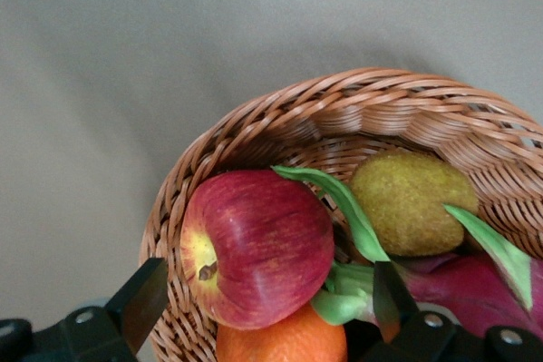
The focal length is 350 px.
Where does the apple @ 257,249 lie vertically with respect to the gripper's line of approach, according to the wrist camera?
2.5 cm up

I need the distance from the fingertips to the orange @ 282,336.
about 2.9 cm

At what distance from the camera does the apple @ 257,249 appear?
about 13.8 cm

The gripper needs to line up with the apple @ 257,249; what side-to-side move does that take?
0.3 cm left

